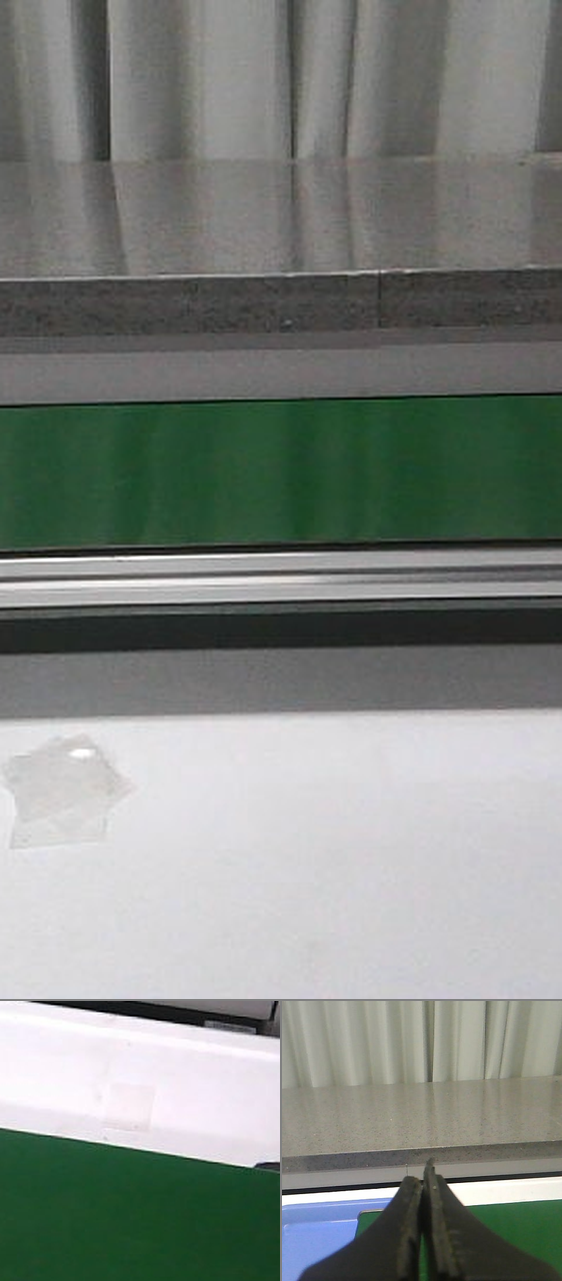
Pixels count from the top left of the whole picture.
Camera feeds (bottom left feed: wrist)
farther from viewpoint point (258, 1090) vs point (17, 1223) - point (258, 1090)
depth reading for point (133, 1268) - 30.9 cm
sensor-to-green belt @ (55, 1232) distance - 31.9 cm
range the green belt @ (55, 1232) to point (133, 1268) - 3.9 cm
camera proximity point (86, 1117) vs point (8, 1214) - point (8, 1214)
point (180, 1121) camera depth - 44.8 cm
